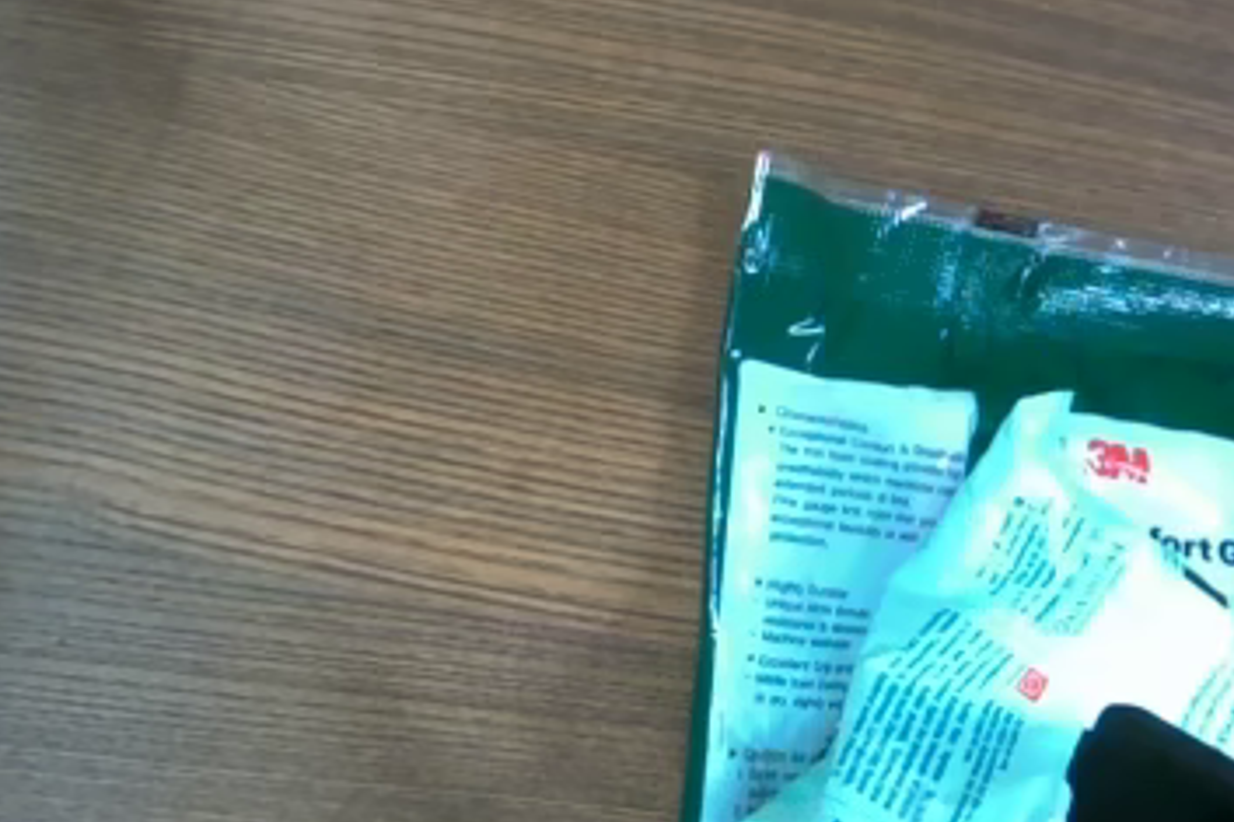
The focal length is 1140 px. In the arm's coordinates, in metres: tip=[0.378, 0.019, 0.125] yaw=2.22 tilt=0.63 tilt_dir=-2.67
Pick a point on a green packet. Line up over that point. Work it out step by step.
Green packet: at (928, 313)
Going straight down, the gripper lands at: (398, 652)
Offset right in the image ≈ 0.114 m
Offset up in the image ≈ 0.073 m
Image right, in the arm's axes = (cos(yaw), sin(yaw)) = (cos(2.22), sin(2.22)) = (-0.605, 0.797)
Image up, in the arm's axes = (-sin(yaw), cos(yaw)) = (-0.797, -0.605)
Move = offset right × image right + offset up × image up = 0.114 × (-0.605, 0.797) + 0.073 × (-0.797, -0.605) = (-0.127, 0.047) m
New position = tip + move = (0.378, 0.019) + (-0.127, 0.047) = (0.251, 0.066) m
Distance to move = √((-0.127)² + 0.047²) = 0.135 m
Lined up before moving (within 0.02 m)? 0.135 ≥ 0.02, so no
